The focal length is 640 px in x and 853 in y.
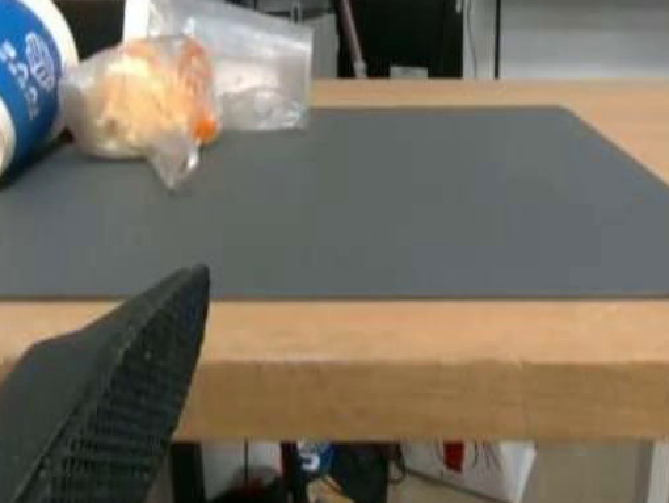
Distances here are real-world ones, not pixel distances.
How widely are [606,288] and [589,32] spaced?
2.816 m

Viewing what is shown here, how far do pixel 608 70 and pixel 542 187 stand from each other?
273.3cm

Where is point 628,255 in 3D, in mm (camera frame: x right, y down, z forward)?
(115, 1, 236)

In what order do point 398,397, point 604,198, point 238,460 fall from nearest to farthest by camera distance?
point 398,397 → point 604,198 → point 238,460

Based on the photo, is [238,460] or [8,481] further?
[238,460]

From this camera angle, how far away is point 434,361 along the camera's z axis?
0.181 metres

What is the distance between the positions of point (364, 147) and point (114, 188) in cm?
15.5

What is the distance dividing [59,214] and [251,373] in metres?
0.176

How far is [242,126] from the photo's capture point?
476 millimetres

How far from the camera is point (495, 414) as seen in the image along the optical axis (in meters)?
0.181

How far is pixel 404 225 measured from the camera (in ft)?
0.932

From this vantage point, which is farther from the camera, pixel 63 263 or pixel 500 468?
pixel 500 468

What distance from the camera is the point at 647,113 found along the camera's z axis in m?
0.517

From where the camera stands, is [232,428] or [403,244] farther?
[403,244]

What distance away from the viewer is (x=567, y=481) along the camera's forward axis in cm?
141.6

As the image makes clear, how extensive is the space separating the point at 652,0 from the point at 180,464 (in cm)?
250.2

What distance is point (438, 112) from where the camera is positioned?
1.810 ft

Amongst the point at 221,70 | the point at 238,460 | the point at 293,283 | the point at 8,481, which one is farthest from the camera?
the point at 238,460

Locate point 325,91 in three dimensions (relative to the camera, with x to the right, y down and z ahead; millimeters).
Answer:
(-7, -139, 748)

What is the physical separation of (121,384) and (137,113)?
33.9cm

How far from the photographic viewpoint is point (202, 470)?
3.882 feet

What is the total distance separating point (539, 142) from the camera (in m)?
0.427

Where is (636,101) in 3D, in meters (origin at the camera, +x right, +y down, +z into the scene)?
(0.291, -0.108, 0.583)
